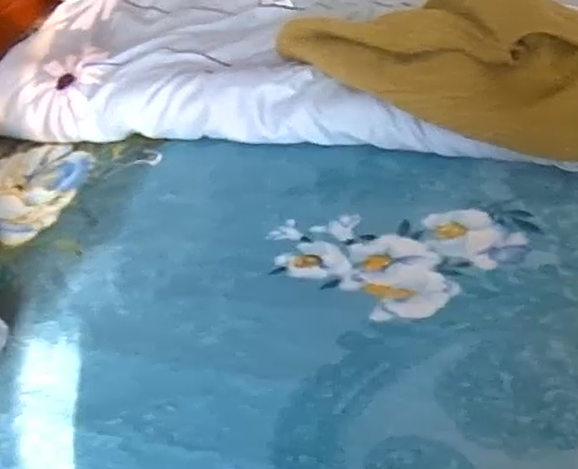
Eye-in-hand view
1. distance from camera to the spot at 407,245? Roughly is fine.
That's 23 inches.
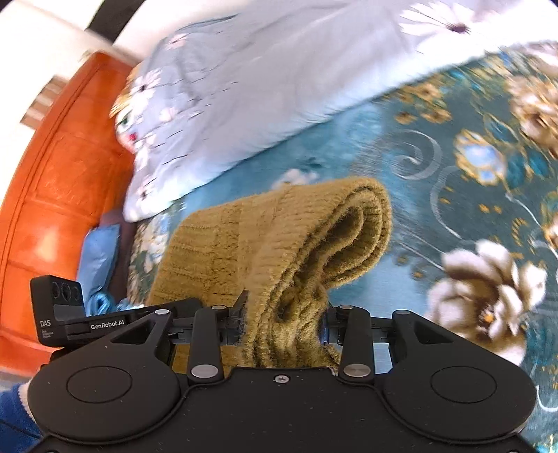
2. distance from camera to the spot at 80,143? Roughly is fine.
That's 34 inches.
